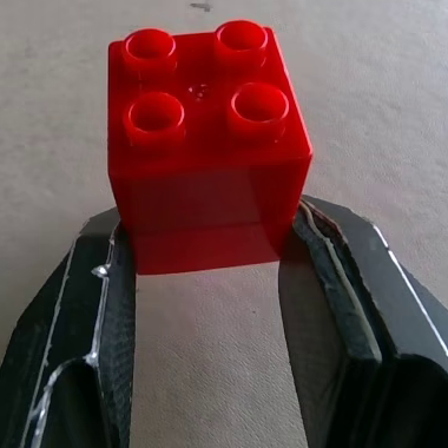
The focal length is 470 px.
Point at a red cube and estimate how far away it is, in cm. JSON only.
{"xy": [211, 147], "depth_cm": 7.4}
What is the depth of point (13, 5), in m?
0.182
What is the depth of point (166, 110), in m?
0.076
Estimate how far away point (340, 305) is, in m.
0.061
